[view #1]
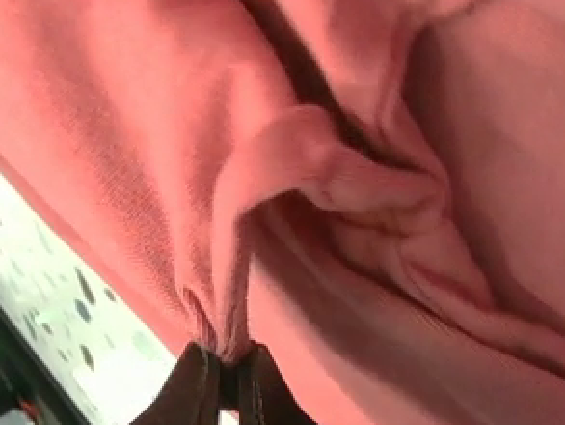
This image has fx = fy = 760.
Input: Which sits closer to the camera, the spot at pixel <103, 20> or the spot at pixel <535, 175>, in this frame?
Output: The closer one is the spot at pixel <535, 175>.
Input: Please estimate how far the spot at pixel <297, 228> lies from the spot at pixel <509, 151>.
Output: Straight line: 3.7 centimeters.
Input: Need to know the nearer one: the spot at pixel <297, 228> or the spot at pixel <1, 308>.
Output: That's the spot at pixel <297, 228>.
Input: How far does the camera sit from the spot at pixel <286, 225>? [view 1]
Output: 13.0 centimeters.
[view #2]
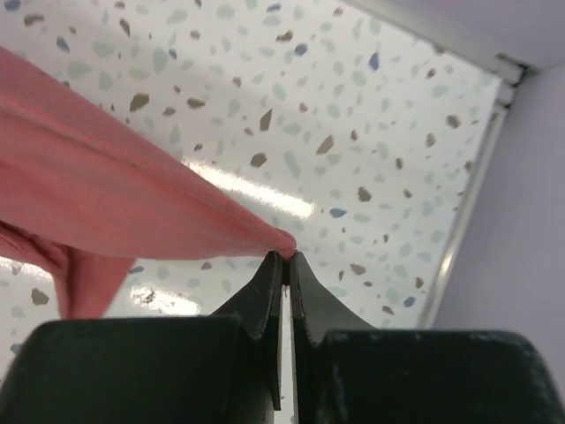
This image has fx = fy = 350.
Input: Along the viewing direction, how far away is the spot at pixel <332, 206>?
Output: Around 40.9 centimeters.
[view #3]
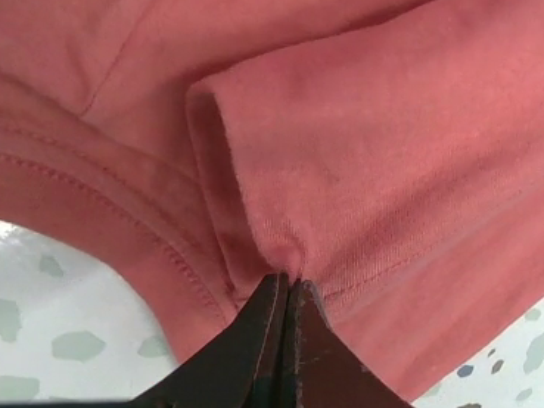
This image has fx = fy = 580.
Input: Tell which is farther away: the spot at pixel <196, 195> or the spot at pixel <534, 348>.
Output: The spot at pixel <534, 348>, I'd say.
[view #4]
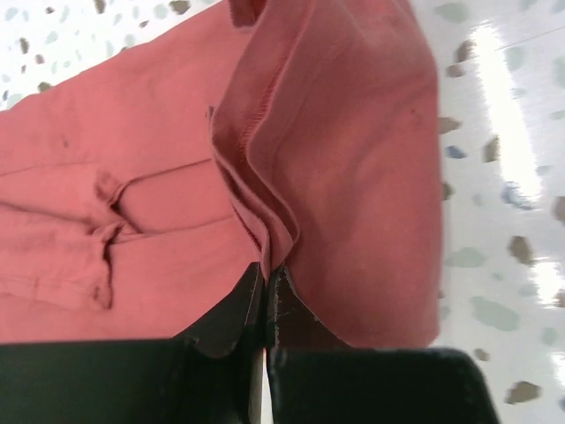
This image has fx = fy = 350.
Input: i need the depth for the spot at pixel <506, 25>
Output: Looks like 19.8 centimeters.
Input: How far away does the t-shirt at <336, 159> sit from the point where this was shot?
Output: About 19.6 centimeters from the camera.
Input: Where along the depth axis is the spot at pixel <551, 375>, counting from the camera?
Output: It's roughly 19.2 centimeters from the lens.
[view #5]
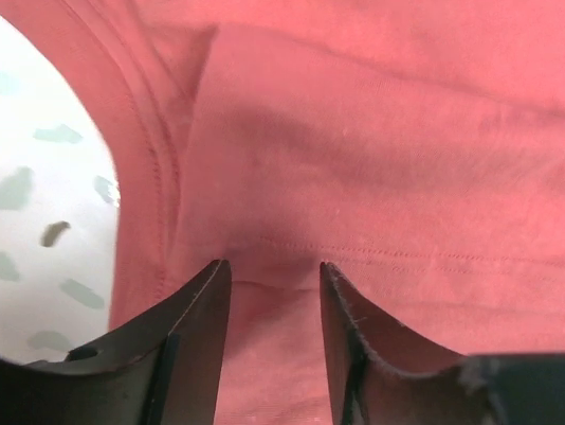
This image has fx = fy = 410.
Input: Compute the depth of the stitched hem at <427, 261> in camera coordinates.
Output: 17.2 centimeters.
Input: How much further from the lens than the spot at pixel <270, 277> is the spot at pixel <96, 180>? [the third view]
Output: The gap is 2.4 centimeters.
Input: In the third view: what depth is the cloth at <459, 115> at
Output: Estimated at 16.6 centimeters.
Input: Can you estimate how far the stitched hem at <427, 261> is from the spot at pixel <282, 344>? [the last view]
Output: It comes to 7.1 centimeters.
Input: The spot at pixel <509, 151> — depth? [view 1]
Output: Maybe 11.3 centimeters.
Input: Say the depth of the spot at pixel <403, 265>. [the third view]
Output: Estimated at 17.1 centimeters.
